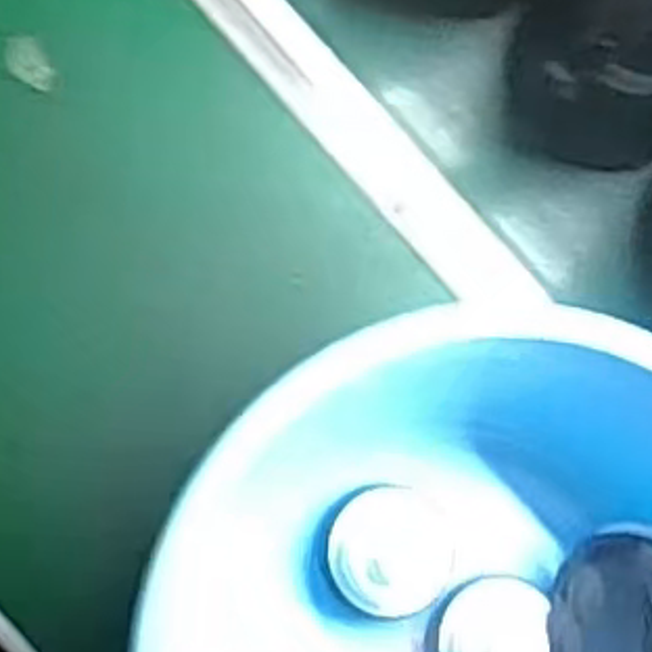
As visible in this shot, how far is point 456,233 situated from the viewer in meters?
0.80

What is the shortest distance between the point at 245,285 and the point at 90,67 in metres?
0.16

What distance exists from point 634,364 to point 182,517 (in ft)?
0.85

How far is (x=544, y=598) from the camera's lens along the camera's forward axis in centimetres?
73.3

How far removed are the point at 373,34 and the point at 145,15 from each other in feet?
0.46

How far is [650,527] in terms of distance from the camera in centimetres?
73.5

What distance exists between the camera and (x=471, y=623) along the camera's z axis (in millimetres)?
725

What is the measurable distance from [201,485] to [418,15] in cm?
35.2

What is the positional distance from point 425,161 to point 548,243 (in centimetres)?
9.8

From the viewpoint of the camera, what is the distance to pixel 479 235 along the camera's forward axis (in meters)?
0.80

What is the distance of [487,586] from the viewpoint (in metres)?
0.74

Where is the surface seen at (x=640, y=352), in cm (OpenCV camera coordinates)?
(16.8, 1.5, 69.7)

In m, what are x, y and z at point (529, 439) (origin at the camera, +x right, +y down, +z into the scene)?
(0.117, 0.066, 0.740)

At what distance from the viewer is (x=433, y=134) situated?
0.83 metres

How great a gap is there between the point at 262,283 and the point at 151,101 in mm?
127

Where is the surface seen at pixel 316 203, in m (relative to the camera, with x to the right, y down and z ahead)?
(-0.006, -0.071, 0.772)

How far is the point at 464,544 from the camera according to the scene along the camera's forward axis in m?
0.76

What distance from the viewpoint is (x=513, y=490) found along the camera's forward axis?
0.76 m
